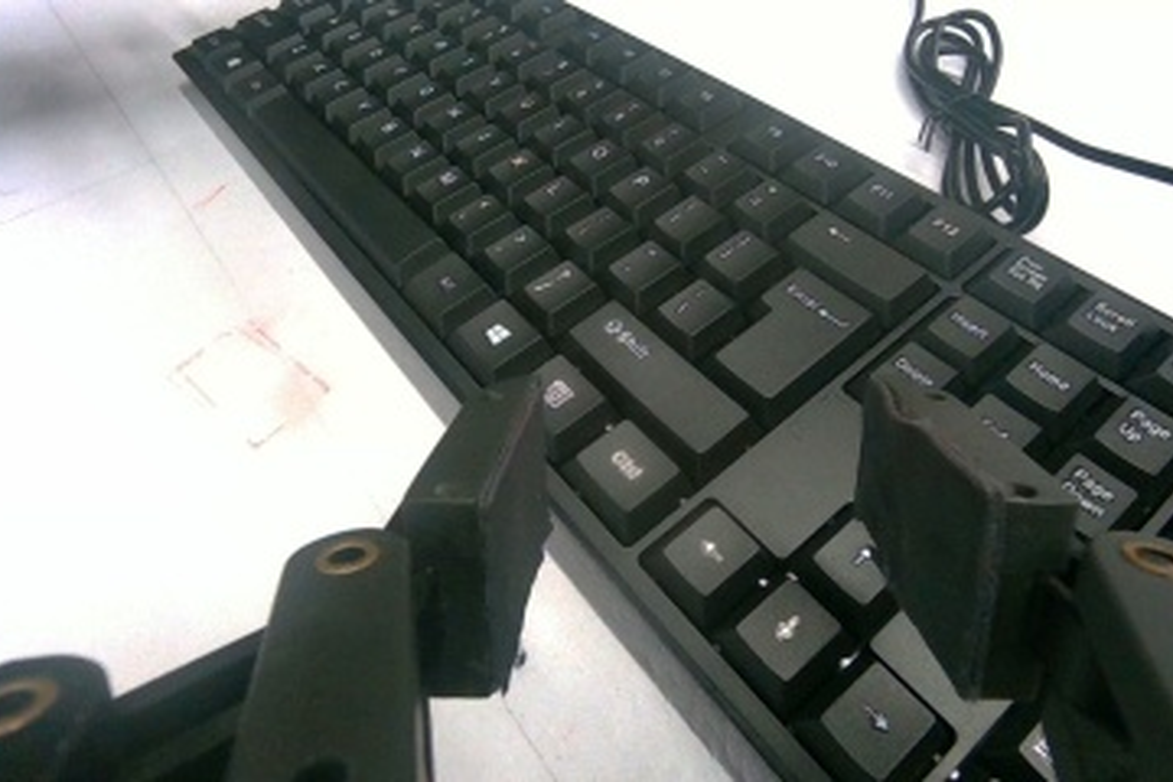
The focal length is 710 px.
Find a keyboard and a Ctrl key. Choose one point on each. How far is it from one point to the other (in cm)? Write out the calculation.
Keyboard: pixel (604, 232), depth ≈ 18.1 cm
Ctrl key: pixel (623, 477), depth ≈ 14.0 cm
Offset across the image ≈ 5.8 cm
Depth offset = 18.1 - 14.0 = 4.1 cm
Distance = sqrt(offset across the image^2 + depth offset^2) = sqrt(5.8^2 + 4.1^2) = 7.1 cm
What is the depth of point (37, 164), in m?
0.26
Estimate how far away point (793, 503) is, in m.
0.14
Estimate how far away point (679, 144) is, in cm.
20.1
